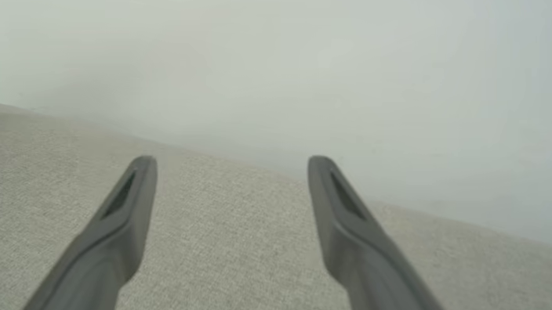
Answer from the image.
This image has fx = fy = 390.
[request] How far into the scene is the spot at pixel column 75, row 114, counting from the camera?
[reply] approximately 68.7 cm
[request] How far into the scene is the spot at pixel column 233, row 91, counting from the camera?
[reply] approximately 56.3 cm
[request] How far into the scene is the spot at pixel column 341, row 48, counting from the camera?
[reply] approximately 49.2 cm
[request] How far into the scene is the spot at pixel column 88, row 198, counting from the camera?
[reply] approximately 29.2 cm
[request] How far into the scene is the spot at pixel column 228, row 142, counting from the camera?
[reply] approximately 60.0 cm
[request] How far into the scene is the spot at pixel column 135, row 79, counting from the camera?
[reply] approximately 61.3 cm
